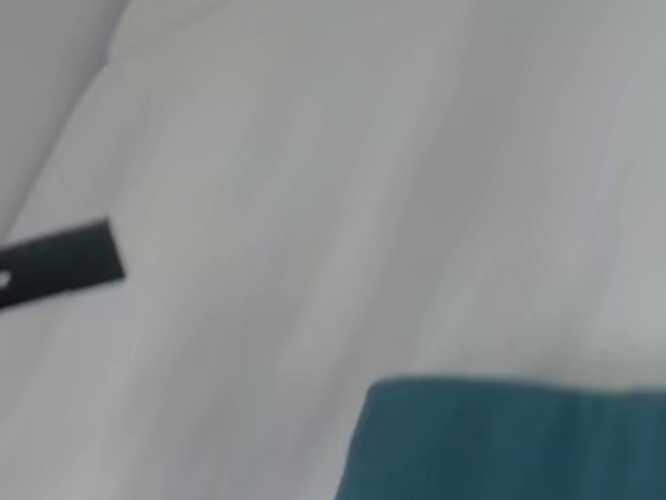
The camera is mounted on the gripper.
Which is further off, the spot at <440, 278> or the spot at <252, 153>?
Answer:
spot at <252, 153>
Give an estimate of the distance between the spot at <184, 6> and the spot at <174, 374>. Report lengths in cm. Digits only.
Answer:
37.1
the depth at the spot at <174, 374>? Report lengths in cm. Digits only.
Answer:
54.9
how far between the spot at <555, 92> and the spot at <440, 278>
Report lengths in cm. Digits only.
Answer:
7.6
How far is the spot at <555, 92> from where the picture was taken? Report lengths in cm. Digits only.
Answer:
41.4
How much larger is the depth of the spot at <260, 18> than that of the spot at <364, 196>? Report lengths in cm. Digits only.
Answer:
21.6
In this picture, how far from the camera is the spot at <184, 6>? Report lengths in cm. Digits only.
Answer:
84.2
